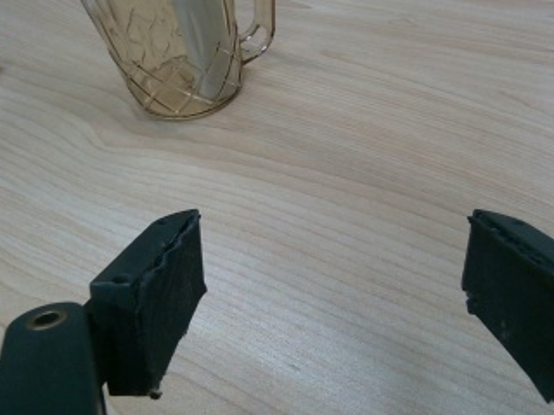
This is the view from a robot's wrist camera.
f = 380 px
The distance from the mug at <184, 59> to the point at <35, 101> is 12.0 cm.
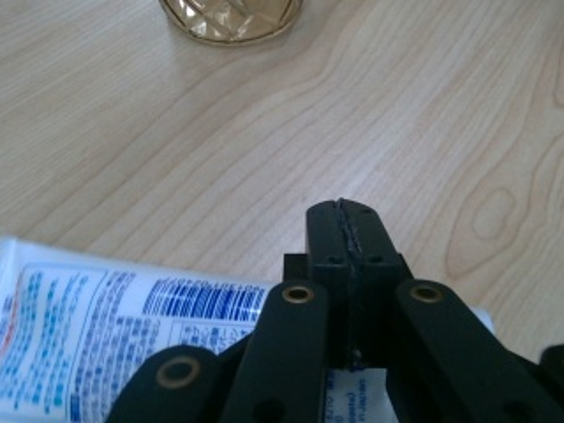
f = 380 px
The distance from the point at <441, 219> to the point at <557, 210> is 4.6 cm.
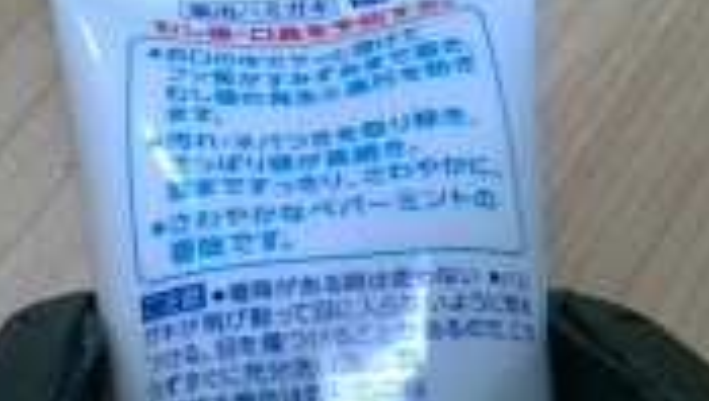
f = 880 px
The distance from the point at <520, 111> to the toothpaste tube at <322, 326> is 3.7 cm.
